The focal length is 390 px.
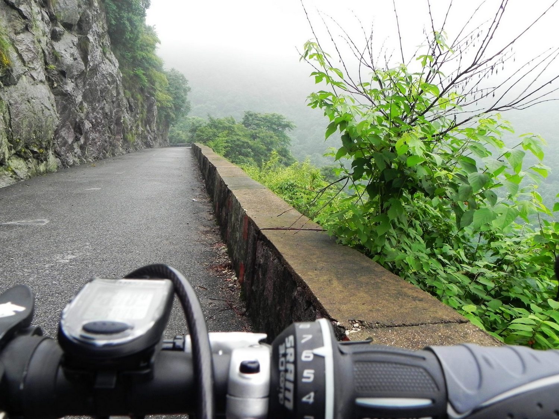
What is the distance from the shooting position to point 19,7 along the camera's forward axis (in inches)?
352

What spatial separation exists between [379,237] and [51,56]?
12374 mm

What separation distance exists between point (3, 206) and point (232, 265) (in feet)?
13.4

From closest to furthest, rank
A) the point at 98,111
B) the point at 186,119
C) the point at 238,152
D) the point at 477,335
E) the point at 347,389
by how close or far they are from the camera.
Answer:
the point at 347,389 < the point at 477,335 < the point at 98,111 < the point at 238,152 < the point at 186,119

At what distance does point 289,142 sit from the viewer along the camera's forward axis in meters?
53.3

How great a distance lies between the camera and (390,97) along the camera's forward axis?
244 cm

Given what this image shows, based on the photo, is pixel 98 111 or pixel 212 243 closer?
pixel 212 243

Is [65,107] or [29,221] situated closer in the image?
[29,221]

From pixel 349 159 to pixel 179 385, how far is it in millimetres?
2309

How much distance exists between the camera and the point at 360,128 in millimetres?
2107

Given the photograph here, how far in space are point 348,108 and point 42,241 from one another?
11.9 ft

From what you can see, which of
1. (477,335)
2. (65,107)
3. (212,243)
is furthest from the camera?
(65,107)

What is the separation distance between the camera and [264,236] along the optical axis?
8.36 feet

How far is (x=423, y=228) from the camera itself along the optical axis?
302 cm

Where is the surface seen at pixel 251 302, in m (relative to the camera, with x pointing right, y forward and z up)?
(-0.19, 2.70, -0.65)

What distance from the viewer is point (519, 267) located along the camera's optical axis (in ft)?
9.17

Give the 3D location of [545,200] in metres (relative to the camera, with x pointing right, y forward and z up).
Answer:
(2.39, 3.47, 0.08)

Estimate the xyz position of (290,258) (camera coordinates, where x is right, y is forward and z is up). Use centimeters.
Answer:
(6, 214, -27)

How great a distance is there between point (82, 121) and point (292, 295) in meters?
13.9

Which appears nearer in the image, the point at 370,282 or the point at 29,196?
the point at 370,282

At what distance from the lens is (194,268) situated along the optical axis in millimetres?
3689

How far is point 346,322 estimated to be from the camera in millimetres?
1473

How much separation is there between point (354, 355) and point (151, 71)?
33.1 m
